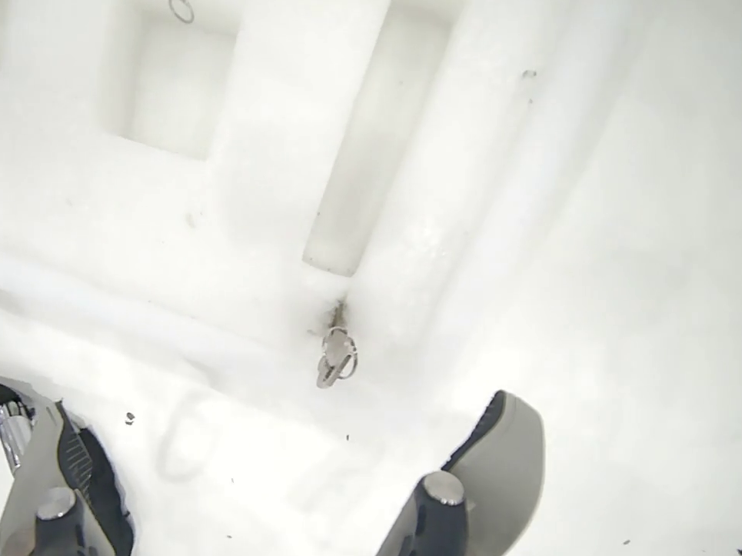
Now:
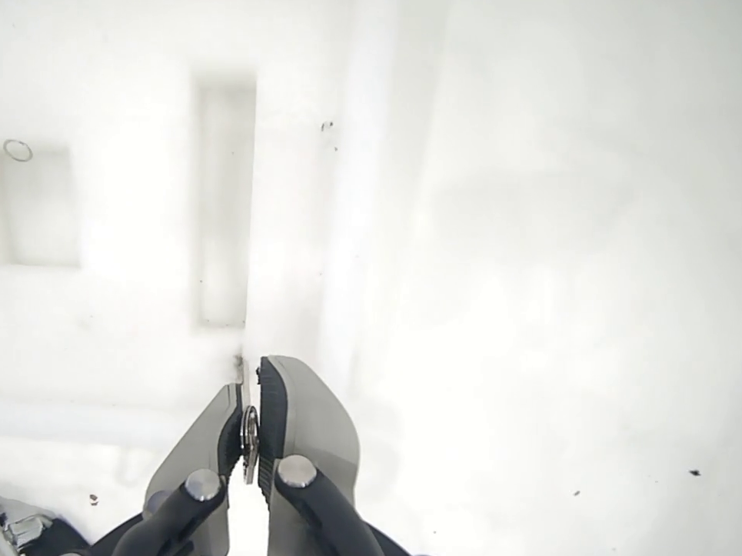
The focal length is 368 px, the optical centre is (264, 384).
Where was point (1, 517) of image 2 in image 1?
[30, 411]
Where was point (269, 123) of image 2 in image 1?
[461, 53]
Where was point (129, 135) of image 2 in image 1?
[306, 26]
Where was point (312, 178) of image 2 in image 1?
[488, 124]
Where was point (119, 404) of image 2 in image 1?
[199, 318]
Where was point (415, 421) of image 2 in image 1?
hidden
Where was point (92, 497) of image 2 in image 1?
[129, 415]
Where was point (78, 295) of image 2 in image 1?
[192, 188]
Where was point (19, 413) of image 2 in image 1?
[92, 300]
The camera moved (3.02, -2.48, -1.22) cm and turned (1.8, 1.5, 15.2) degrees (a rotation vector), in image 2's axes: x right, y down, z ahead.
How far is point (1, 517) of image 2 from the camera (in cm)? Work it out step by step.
In image 1: (30, 411)
Lens distortion: too large to triangulate
Depth ≈ 24.5 cm
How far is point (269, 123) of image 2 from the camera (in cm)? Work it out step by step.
In image 1: (461, 53)
Lens distortion: too large to triangulate
Depth ≈ 12.9 cm
